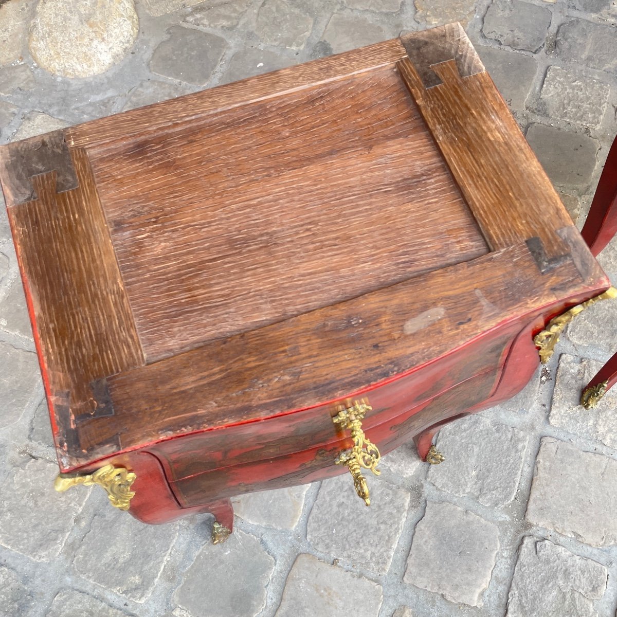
- How wide is the gilt bronze handle @ (360, 447), so I know how far to open the claw?
- around 0.033 m
- length the drawer front @ (319, 417) please
- around 0.302 m
- Can you tell whether the dark wood joint @ (441, 53) is broader than 0.03 m? Return a boolean.
- true
